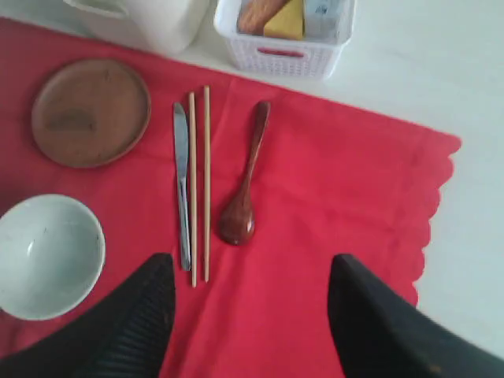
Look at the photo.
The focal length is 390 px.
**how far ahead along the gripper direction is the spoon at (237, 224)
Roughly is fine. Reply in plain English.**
The forward distance from the fingertips along the tool axis to the spoon at (237, 224) is 28 centimeters.

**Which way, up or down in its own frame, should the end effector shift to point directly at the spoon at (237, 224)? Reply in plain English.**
For pointing at the spoon at (237, 224), the required vertical shift in the tool frame is down.

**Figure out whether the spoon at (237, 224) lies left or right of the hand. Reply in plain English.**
With the gripper as reference, the spoon at (237, 224) sits to the left.

